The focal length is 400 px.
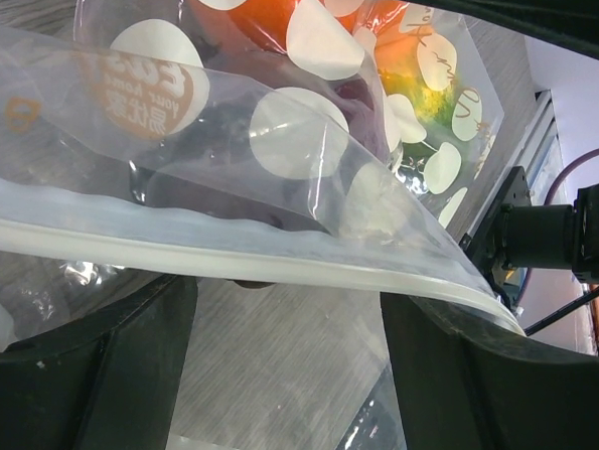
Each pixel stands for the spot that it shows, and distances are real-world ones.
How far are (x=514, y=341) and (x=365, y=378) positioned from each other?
0.616 feet

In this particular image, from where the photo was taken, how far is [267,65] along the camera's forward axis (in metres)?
0.12

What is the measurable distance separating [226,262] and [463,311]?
6.0 cm

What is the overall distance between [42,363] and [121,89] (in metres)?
0.07

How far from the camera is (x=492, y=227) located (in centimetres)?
39.0

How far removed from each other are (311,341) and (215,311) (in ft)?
0.22

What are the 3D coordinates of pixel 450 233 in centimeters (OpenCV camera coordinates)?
(13.0, 0.7, 34.3)

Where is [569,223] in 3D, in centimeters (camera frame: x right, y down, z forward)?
(24.0, -0.1, 35.1)

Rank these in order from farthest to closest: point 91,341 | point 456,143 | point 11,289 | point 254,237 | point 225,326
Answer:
point 456,143
point 225,326
point 11,289
point 254,237
point 91,341

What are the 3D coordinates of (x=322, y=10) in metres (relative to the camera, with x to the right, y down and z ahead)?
(0.007, -0.065, 0.119)

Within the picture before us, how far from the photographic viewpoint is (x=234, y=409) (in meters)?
0.18

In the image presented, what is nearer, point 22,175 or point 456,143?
point 22,175

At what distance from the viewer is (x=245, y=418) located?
0.18 metres

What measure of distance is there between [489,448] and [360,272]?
43 millimetres

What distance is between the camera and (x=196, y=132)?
10.7cm

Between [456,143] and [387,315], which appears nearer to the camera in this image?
[387,315]

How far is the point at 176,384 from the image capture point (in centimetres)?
12.4

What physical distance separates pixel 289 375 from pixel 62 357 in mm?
156

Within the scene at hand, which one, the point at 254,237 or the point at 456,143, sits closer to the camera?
the point at 254,237

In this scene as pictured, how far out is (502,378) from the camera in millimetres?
64

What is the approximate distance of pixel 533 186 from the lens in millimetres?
509

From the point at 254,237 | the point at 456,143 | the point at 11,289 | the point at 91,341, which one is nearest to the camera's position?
the point at 91,341

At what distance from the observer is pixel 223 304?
0.18 meters
